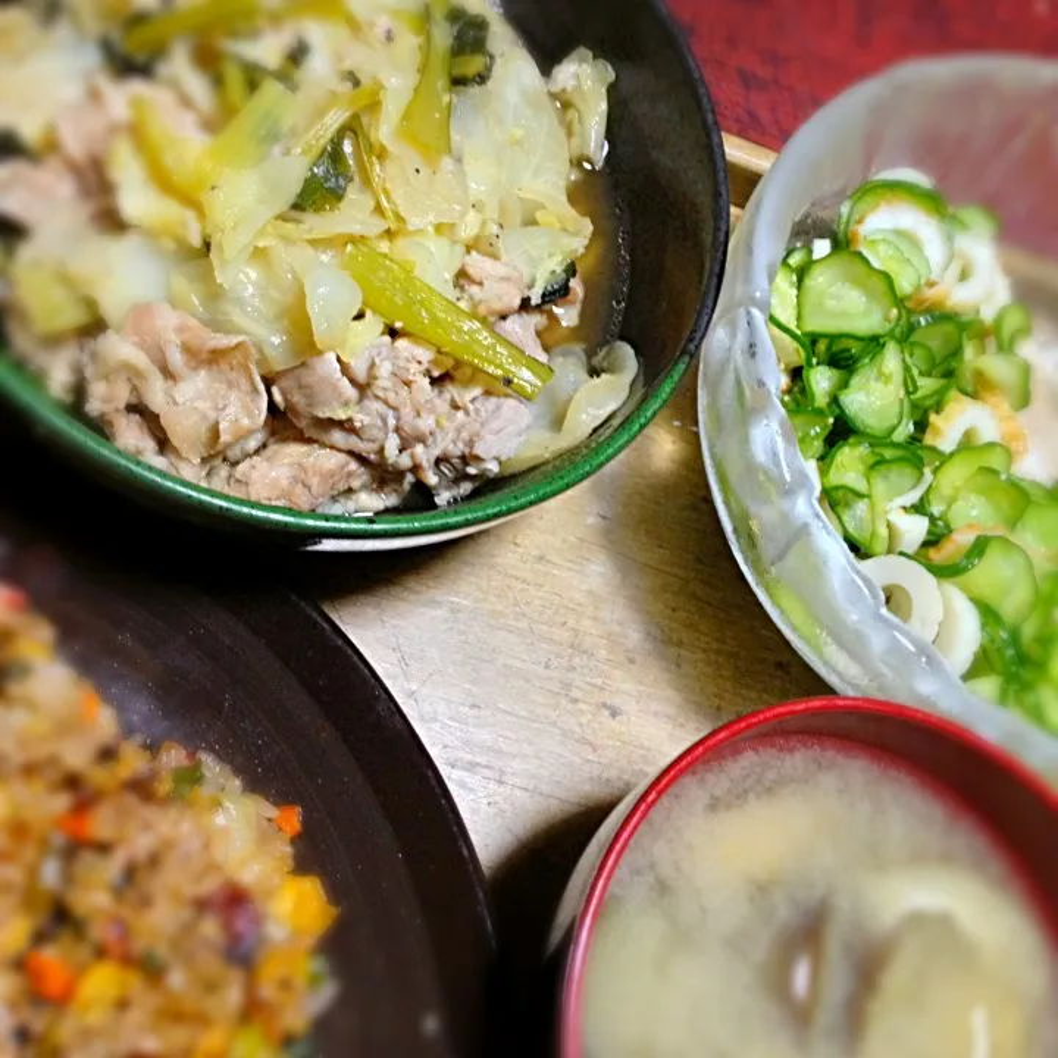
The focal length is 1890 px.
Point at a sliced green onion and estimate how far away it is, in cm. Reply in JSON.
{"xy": [441, 321], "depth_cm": 39.8}
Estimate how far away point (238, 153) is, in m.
0.37
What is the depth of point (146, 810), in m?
0.36
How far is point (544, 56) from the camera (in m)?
0.45
